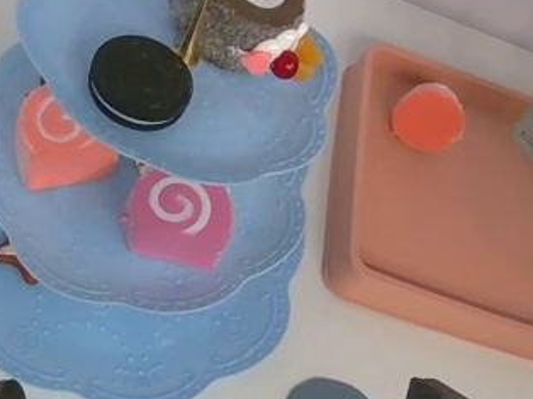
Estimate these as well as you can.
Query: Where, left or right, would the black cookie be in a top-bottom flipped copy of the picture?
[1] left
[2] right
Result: 1
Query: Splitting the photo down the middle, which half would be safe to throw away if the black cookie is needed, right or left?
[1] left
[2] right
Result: 2
